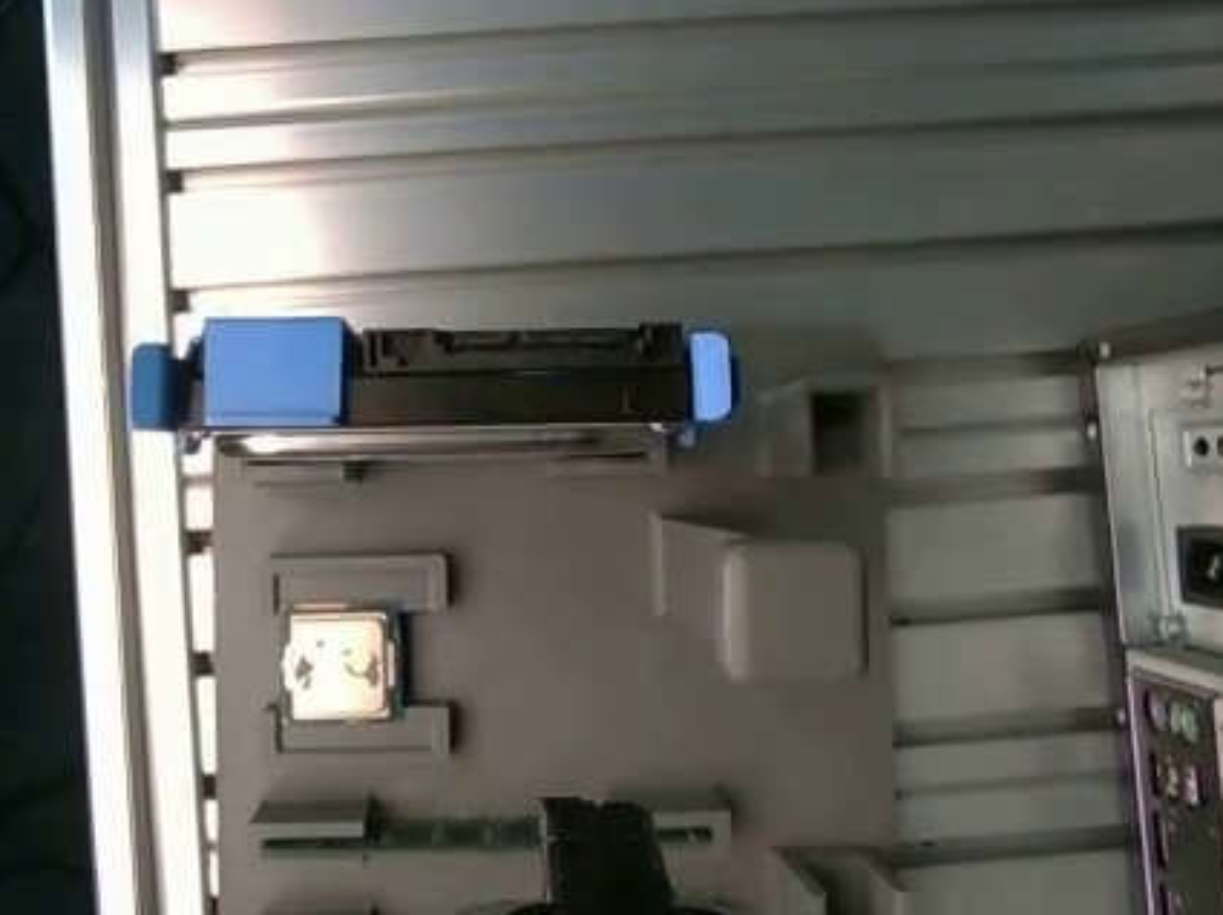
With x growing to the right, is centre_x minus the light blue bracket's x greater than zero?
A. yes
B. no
A. yes
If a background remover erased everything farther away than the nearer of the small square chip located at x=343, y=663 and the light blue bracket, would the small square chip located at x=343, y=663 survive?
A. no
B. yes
A. no
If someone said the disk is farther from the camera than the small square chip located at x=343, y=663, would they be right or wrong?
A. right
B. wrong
B. wrong
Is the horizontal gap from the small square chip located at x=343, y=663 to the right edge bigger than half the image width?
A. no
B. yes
B. yes
